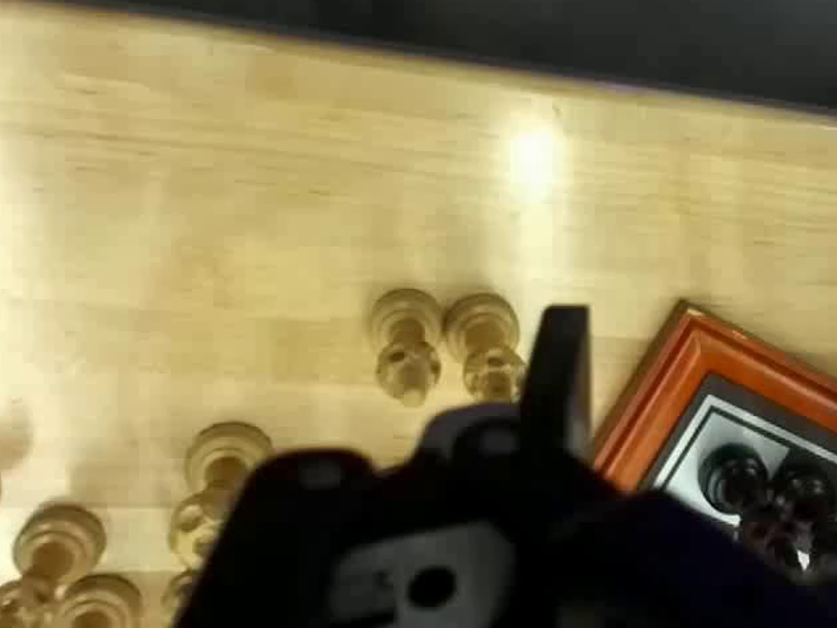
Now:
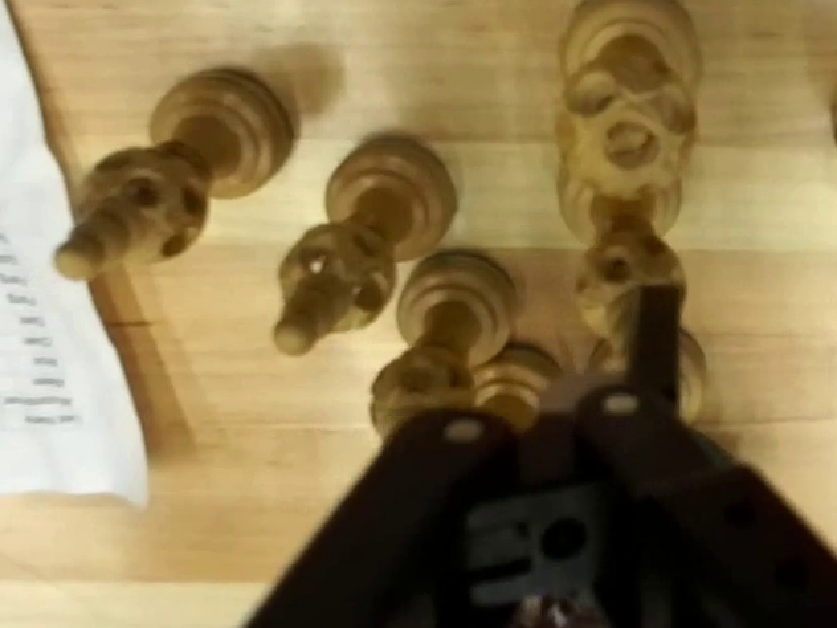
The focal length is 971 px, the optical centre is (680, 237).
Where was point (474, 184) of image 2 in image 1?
[119, 532]
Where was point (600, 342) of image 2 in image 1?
out of view
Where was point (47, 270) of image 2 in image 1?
out of view
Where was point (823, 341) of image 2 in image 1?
hidden
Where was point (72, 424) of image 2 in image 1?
out of view
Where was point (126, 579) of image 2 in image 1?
out of view
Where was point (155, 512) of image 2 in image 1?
out of view
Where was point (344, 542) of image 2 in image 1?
on the gripper
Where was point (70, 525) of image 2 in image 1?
out of view
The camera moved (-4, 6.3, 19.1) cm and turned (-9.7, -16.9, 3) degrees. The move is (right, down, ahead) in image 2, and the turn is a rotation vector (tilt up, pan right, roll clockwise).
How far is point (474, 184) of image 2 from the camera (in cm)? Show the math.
In image 1: (119, 532)
Lens distortion: small
Corrected for the turn = (119, 532) rotated by (9.7, 16.9, -3) degrees = (476, 355)
Shift in y = 355 - 184 = 171 px
Pixels from centre = 355 - 237 = 118 px
Depth = (focal length * move down - pixels from centre * move ahead) / shift = (971 * 6.3 - 118 * 19.1) / 171 = (6117.3 - 2253.8) / 171 = 3863.5 / 171 = 22.6 cm
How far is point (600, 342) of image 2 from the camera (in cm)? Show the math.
In image 1: out of view, so can't triangulate
Estimated depth ≈ 23.9 cm
